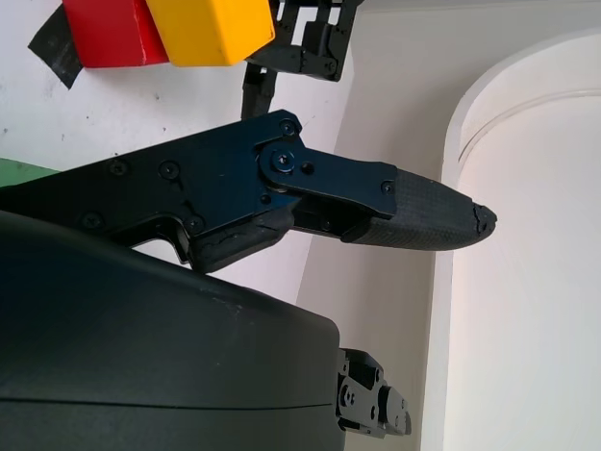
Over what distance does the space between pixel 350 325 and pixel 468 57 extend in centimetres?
63.2

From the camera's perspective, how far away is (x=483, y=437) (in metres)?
0.516

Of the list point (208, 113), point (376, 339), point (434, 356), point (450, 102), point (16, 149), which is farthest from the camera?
point (450, 102)

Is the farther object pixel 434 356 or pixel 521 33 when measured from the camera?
pixel 521 33

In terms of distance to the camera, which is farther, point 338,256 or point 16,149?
point 338,256

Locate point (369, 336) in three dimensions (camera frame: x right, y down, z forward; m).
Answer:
(0.114, 0.182, 0.620)

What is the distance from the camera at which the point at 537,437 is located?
499 millimetres

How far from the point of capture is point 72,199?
0.235ft

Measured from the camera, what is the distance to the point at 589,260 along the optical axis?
57.5cm

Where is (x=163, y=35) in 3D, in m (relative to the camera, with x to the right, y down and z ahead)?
(-0.075, -0.105, 0.209)

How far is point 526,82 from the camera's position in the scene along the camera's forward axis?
0.698m

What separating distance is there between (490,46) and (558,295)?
1.818 ft

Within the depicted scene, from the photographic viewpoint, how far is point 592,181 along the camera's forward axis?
0.628 m

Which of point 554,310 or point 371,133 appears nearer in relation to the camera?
point 554,310

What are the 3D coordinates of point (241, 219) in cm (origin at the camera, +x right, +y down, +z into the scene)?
(-1.3, -0.1, 8.2)

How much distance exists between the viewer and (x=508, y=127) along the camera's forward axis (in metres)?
0.723

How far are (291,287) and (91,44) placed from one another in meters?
0.488

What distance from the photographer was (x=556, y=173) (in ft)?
2.142

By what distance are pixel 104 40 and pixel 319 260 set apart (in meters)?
0.536

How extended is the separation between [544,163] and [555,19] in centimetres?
36.7

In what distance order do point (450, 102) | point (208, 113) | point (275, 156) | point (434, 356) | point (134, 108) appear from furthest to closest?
point (450, 102), point (434, 356), point (208, 113), point (134, 108), point (275, 156)

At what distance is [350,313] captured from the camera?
0.645 m

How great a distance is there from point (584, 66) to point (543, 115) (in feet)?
0.350
